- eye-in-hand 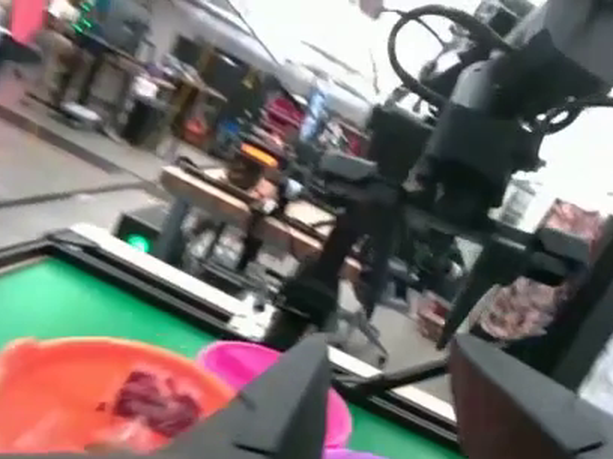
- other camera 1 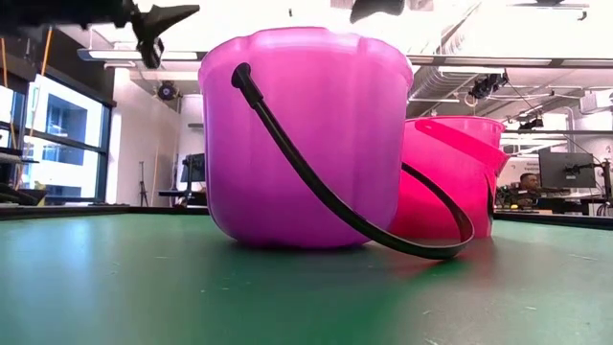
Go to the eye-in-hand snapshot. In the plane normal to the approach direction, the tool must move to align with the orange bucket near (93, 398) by 195mm to the left and 146mm down.
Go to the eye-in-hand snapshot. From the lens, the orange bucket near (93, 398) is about 345mm away.
